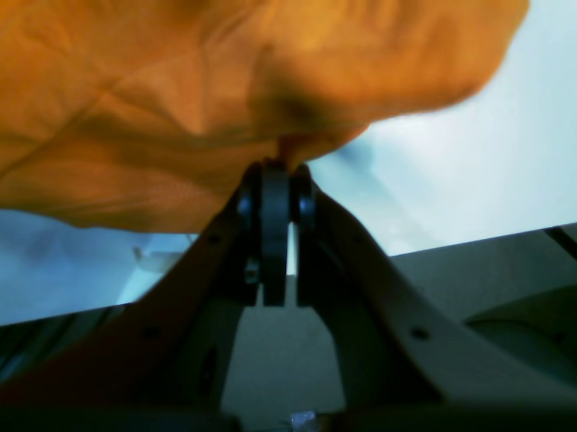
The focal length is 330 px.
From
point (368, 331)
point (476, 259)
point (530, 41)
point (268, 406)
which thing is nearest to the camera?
point (368, 331)

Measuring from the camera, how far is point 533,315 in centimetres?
113.0

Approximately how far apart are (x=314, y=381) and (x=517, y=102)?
4.552 ft

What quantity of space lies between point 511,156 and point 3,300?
10.76 inches

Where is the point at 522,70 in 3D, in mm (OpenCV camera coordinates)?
(89, -56, 126)

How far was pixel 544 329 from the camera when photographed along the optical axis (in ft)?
3.809

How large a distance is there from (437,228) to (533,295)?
47.42 inches

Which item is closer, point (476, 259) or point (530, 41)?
point (530, 41)

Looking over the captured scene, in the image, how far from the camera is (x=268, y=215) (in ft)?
0.289

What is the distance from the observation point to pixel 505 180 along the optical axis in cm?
14.9

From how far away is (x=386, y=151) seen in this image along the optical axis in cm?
14.1

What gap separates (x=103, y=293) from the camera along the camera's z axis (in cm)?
18.2

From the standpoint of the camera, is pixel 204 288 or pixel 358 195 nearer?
pixel 204 288

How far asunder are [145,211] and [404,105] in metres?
0.115

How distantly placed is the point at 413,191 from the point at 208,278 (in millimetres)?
111

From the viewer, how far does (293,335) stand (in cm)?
119.1

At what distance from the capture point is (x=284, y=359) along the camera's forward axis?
1258 mm

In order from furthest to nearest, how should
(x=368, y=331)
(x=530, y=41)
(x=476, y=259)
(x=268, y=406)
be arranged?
(x=268, y=406)
(x=476, y=259)
(x=530, y=41)
(x=368, y=331)

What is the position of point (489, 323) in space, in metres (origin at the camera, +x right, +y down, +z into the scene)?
(0.702, 0.377, 1.153)

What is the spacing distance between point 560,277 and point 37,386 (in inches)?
53.41

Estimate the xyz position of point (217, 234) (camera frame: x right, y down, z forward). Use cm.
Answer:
(-1.9, 0.5, 8.6)

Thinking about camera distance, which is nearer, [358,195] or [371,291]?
[371,291]

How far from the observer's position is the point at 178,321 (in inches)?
2.35
